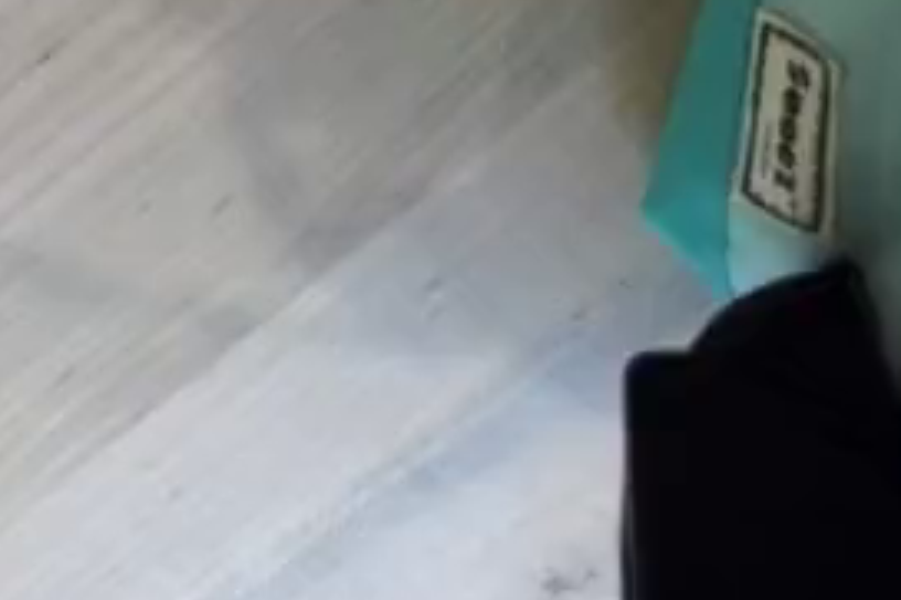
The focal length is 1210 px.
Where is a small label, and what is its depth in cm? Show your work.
Pixel: (786, 164)
Edges: (783, 218), (793, 26)
Apparent span = sqrt((793 - 783)^2 + (218 - 26)^2) = 192 px
Physical span: about 3.0 cm
Distance = focal length * physical span / apparent span = 1210 * 3.0 / 192 = 18.9 cm
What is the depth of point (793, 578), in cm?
13.0
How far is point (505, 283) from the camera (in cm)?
25.7
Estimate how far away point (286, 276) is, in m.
0.245
